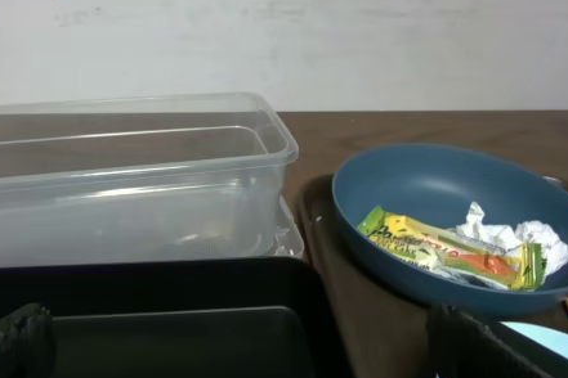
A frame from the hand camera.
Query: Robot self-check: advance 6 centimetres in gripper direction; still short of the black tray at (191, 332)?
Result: Yes.
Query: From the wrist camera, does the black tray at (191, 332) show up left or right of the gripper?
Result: The black tray at (191, 332) is positioned to the gripper's left.
